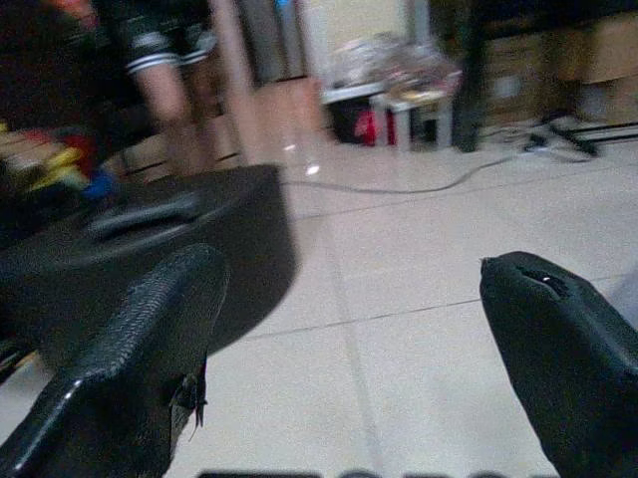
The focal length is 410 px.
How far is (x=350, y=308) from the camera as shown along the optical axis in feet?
3.34

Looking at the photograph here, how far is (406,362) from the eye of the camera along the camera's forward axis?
85.5cm

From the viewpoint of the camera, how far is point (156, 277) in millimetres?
76

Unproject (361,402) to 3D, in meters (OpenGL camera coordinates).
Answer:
(0.075, -0.322, -0.793)

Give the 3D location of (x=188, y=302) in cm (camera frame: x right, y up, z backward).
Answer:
(-2.4, -1.2, -7.4)

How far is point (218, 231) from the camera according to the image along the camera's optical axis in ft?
2.84

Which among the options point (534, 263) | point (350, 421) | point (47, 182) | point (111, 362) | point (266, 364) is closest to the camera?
point (111, 362)

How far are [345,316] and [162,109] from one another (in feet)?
2.46

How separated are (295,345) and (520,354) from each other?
2.924 ft

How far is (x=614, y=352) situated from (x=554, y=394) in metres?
0.02

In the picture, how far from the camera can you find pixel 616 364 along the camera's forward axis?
0.06 meters

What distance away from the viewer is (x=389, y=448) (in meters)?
0.71

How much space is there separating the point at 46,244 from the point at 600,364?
40.49 inches

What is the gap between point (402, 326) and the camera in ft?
3.09

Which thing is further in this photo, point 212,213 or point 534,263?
point 212,213

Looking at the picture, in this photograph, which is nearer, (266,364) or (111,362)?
(111,362)

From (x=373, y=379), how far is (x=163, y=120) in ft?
2.89

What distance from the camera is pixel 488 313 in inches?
4.07

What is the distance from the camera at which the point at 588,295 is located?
2.79 inches

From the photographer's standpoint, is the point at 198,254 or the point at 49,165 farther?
the point at 49,165

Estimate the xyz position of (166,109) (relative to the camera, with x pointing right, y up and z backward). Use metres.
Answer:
(-0.431, 0.356, -1.125)

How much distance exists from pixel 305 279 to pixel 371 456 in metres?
0.53

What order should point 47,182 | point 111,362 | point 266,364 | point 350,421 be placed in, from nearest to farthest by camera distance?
point 111,362
point 350,421
point 266,364
point 47,182
